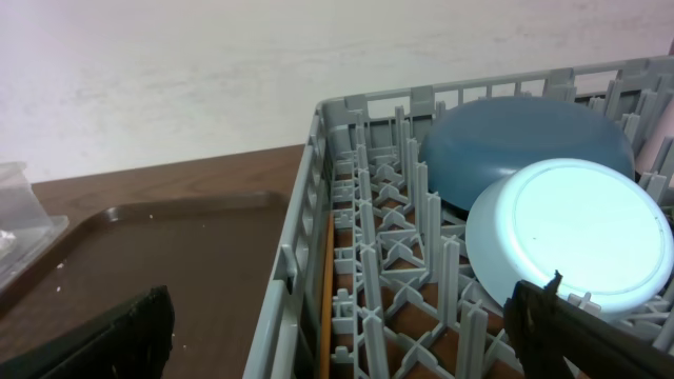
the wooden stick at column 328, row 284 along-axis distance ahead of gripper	16.5 centimetres
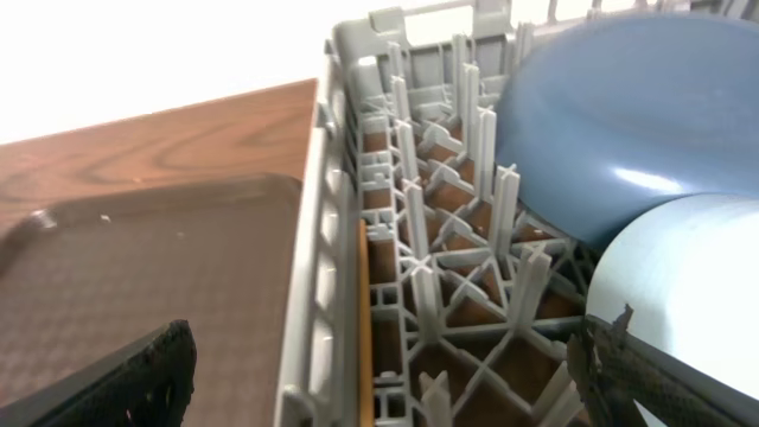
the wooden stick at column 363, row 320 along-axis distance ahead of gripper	11.8 centimetres
